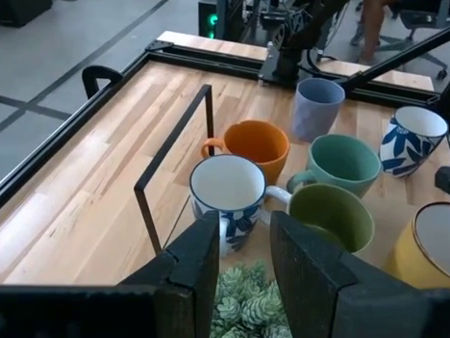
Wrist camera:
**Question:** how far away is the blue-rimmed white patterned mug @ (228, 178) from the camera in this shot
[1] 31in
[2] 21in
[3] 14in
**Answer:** 3

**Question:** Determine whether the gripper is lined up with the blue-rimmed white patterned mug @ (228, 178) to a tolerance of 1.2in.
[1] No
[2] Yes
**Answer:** 1

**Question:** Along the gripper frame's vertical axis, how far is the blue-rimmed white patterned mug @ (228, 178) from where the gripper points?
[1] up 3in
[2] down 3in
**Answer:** 2

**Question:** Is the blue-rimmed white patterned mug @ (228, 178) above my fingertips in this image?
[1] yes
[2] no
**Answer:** 1

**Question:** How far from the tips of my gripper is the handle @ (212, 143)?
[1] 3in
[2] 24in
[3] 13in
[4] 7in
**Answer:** 3

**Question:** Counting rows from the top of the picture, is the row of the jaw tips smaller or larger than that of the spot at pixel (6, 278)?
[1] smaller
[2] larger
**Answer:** 1

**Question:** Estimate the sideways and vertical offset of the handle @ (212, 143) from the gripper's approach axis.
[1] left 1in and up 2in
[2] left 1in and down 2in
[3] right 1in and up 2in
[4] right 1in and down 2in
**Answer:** 2

